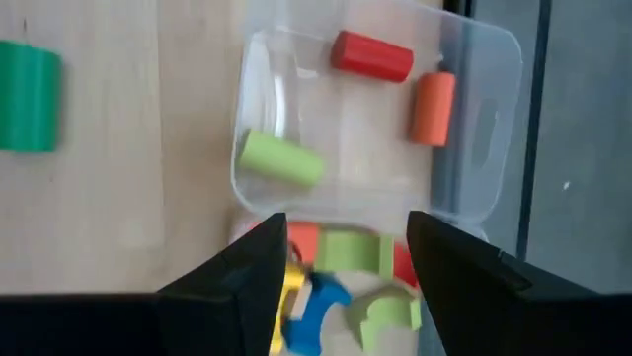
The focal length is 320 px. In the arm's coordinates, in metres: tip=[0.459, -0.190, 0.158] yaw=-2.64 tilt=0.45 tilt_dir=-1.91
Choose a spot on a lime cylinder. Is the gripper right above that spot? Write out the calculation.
Lime cylinder: at (273, 157)
Spot straight below the gripper: (262, 189)
Offset right in the picture ~ 0.002 m
Offset up in the picture ~ 0.026 m
Picture right, in the arm's axes = (cos(yaw), sin(yaw)) = (cos(-2.64), sin(-2.64)) = (-0.877, -0.481)
Picture up, in the arm's axes = (-sin(yaw), cos(yaw)) = (0.481, -0.877)
Move = offset right * picture right + offset up * picture up = 0.002 * (-0.877, -0.481) + 0.026 * (0.481, -0.877) = (0.011, -0.024) m
Goal = tip + move = (0.459, -0.190) + (0.011, -0.024) = (0.470, -0.214) m
Length of the move = sqrt(0.011**2 + (-0.024)**2) = 0.026 m
Lined up (within 0.02 m)? 0.026 >= 0.02, so no
